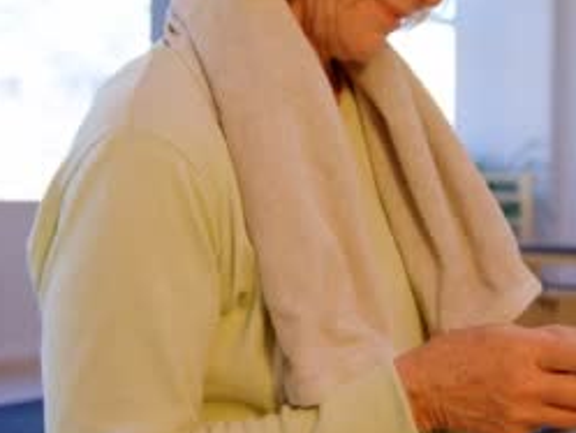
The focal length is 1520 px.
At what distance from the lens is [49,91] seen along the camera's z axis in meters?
5.67

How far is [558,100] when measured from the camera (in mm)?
9491

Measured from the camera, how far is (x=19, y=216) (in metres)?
5.58

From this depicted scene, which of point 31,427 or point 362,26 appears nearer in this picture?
point 362,26

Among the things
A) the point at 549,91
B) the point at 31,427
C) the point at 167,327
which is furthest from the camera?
the point at 549,91

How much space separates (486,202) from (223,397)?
0.31 meters

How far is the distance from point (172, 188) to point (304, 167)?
114mm

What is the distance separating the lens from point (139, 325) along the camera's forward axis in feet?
2.97

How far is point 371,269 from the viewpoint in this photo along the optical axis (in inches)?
41.1

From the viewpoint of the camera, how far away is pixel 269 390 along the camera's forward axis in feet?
3.32

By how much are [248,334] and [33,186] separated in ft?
12.7

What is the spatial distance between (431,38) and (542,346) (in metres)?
8.22

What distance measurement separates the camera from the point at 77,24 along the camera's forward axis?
19.0ft

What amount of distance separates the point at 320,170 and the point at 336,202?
3 cm

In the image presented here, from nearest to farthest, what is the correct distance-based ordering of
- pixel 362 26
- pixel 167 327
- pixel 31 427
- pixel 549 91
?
pixel 167 327
pixel 362 26
pixel 31 427
pixel 549 91

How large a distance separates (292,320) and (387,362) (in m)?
0.07

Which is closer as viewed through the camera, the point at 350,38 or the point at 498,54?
the point at 350,38

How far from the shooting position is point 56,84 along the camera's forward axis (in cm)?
572

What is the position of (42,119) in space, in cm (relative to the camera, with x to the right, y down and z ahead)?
(-85, -34, 540)

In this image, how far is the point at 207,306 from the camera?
3.08 ft

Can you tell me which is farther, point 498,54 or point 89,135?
point 498,54

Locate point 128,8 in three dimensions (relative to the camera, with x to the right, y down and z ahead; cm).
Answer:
(-50, -65, 480)

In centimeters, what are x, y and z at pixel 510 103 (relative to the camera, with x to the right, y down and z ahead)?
(139, -71, 944)
